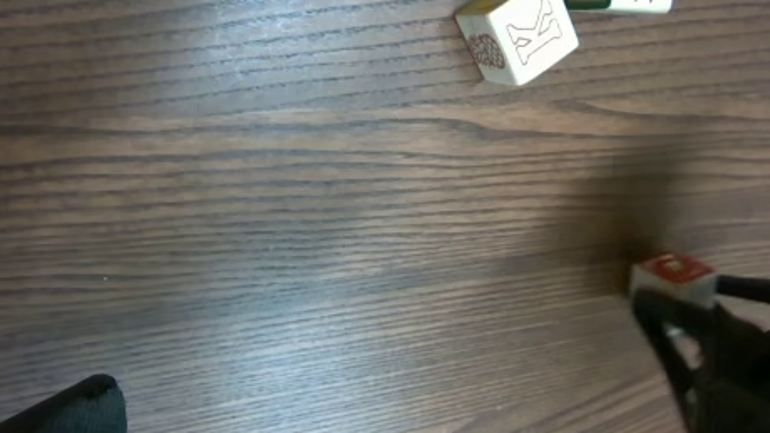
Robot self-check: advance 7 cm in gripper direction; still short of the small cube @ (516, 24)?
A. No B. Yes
B.
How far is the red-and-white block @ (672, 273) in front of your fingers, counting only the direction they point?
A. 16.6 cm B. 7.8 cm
A.
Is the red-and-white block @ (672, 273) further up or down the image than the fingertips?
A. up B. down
A.
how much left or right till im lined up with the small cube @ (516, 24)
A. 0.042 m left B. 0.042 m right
B.
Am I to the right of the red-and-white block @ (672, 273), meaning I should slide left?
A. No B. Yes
A.
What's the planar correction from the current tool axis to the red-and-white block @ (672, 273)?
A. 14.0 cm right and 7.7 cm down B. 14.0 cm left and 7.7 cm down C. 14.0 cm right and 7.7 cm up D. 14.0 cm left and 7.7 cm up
A.
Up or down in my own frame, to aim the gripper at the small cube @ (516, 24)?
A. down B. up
B.
